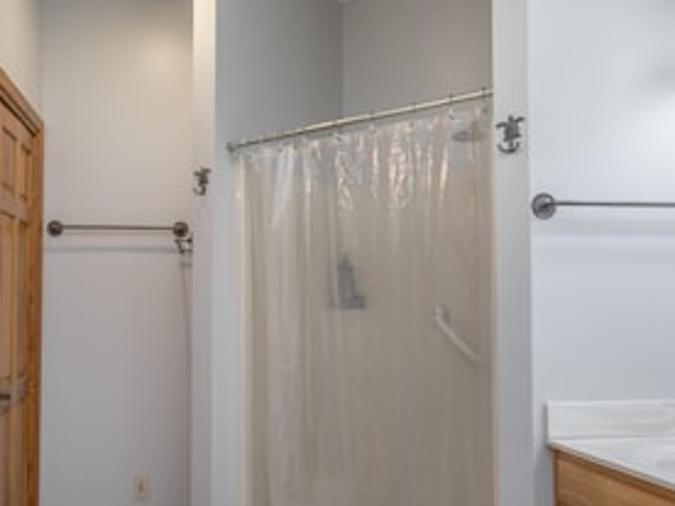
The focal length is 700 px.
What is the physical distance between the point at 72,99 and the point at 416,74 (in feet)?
5.61

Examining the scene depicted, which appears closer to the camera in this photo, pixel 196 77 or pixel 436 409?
pixel 436 409

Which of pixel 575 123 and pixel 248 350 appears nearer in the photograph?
pixel 575 123

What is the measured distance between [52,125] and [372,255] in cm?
183

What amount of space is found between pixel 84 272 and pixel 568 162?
7.44 feet

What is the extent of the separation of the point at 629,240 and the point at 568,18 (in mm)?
699

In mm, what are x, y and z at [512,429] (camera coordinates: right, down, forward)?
(516, 536, 2160)

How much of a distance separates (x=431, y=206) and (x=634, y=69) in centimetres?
73

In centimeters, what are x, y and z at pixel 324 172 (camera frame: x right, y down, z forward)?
(-7, -31, 275)

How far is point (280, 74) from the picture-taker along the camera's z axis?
3322 millimetres

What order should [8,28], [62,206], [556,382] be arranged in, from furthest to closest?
1. [62,206]
2. [8,28]
3. [556,382]

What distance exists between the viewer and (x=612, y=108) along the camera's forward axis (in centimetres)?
226

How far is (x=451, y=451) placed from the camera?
243 centimetres

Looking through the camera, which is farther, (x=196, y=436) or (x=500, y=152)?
(x=196, y=436)

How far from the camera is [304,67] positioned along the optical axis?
11.5ft

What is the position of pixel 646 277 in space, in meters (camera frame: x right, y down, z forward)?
(0.92, 0.08, 2.24)

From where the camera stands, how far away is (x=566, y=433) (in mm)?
2126

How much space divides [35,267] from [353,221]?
1.61m

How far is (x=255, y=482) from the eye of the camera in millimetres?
2858

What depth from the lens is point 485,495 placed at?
2350mm

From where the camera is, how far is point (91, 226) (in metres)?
3.34

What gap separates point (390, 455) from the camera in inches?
101

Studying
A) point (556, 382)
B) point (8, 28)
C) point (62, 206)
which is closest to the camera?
point (556, 382)
